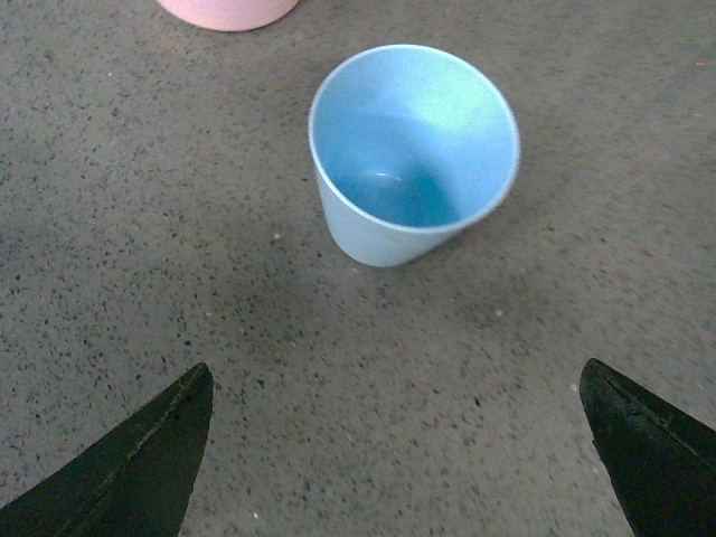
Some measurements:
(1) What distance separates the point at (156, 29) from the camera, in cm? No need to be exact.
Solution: 26 centimeters
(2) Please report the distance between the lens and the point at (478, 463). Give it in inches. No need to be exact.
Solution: 8 inches
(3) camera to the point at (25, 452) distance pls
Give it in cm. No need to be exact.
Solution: 19 centimeters
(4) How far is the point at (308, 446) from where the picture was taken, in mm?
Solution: 201 millimeters
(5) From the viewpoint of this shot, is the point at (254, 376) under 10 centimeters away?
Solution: No
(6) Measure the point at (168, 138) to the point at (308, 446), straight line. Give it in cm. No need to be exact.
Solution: 17 centimeters
